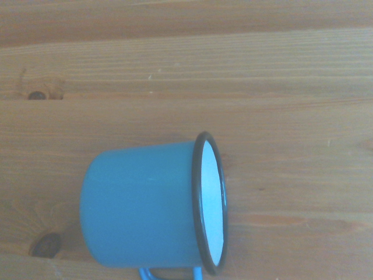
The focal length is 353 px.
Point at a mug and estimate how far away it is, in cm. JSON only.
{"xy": [145, 207], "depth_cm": 20.6}
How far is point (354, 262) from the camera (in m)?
0.247
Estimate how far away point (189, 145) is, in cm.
22.5
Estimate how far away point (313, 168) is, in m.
0.269
